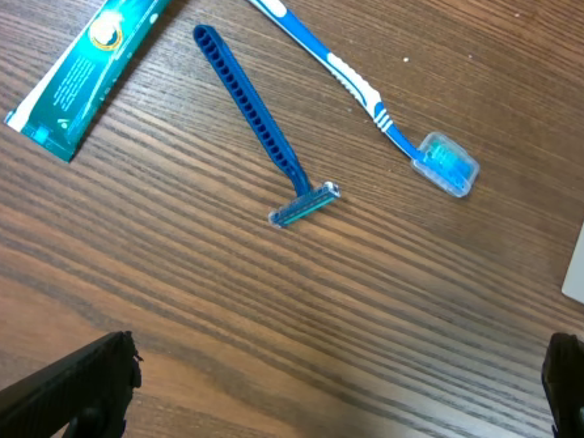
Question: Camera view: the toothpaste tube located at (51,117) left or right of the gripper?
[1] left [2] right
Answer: 1

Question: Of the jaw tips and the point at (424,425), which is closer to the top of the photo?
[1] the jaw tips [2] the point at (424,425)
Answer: 1

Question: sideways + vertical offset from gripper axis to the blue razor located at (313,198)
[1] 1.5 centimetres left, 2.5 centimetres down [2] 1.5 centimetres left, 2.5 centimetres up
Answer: 1

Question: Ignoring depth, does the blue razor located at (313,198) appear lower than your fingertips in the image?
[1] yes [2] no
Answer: 2

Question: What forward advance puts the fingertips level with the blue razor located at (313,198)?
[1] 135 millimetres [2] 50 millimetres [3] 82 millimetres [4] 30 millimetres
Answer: 1

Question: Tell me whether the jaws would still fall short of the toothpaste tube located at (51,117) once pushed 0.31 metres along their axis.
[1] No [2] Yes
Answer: 1

